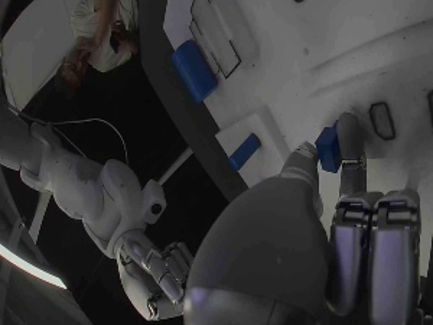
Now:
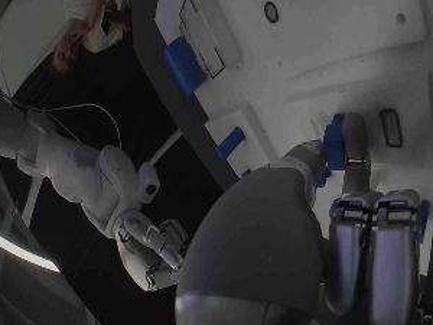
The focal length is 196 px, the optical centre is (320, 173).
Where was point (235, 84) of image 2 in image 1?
[251, 85]
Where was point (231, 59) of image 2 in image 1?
[248, 54]
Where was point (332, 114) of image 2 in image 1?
[369, 104]
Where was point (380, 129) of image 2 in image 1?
[426, 115]
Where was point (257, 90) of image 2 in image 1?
[276, 88]
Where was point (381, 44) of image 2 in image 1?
[430, 12]
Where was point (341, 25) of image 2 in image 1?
out of view
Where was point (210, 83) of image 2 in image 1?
[222, 86]
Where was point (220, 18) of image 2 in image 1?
[235, 9]
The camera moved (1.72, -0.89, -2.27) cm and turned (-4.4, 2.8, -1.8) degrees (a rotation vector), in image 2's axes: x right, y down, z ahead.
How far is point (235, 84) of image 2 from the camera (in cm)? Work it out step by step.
Match in image 1: (251, 85)
Lens distortion: too large to triangulate
Estimated depth ≈ 20.1 cm
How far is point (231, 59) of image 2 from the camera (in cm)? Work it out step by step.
Match in image 1: (248, 54)
Lens distortion: too large to triangulate
Estimated depth ≈ 15.9 cm
